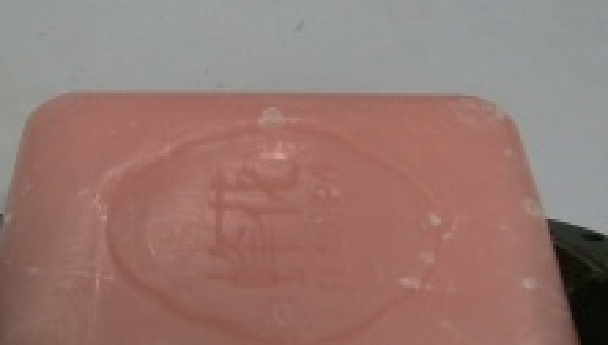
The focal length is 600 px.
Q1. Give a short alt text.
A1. Close-up of a pink soap bar with embossed characters

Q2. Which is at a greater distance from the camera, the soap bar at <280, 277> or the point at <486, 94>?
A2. the point at <486, 94>

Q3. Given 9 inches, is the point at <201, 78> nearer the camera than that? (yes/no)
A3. yes

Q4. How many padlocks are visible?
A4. None

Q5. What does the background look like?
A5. It is a plain, pale grey surface with a few tiny specks.

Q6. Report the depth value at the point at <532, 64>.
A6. 5.6 inches

